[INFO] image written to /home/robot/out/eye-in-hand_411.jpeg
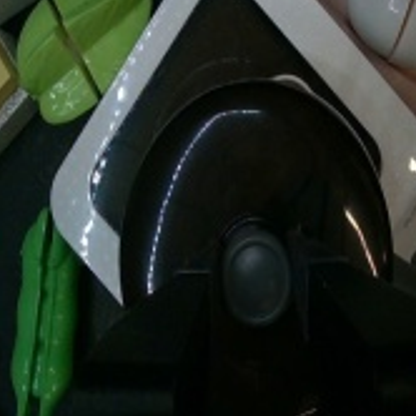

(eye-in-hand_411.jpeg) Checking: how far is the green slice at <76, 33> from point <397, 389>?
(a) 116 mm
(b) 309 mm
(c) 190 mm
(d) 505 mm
(c) 190 mm
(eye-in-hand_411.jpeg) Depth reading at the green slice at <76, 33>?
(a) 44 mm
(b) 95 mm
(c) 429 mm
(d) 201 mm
(d) 201 mm
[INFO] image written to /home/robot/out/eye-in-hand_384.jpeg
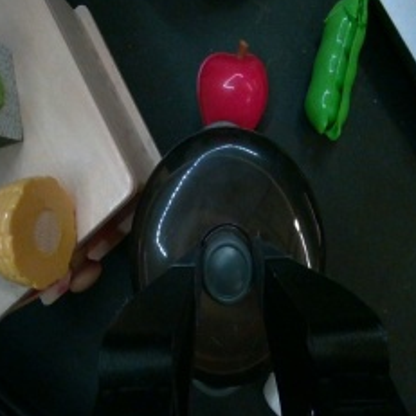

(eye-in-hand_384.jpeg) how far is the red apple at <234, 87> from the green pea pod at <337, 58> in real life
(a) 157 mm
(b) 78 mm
(b) 78 mm
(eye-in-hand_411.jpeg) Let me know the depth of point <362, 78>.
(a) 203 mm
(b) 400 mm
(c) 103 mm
(a) 203 mm
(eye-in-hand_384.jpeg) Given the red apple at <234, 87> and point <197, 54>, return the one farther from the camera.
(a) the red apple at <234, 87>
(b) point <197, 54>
(b) point <197, 54>
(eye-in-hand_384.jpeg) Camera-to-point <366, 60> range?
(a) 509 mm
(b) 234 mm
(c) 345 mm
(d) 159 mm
(b) 234 mm
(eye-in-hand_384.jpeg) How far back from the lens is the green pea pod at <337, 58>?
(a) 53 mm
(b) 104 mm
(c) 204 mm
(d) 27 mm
(c) 204 mm
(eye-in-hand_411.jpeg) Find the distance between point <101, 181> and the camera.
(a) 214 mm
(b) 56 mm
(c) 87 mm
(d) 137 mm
(a) 214 mm
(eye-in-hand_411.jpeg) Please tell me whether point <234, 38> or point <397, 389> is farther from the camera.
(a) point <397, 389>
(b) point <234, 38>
(b) point <234, 38>
